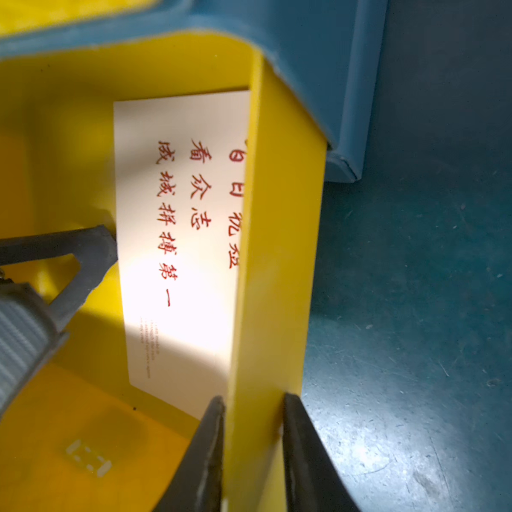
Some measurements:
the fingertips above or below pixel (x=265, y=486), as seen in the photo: above
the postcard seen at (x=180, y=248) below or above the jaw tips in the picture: above
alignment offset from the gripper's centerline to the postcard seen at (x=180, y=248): 3 centimetres to the left and 3 centimetres up
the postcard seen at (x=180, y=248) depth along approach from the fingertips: 6 centimetres
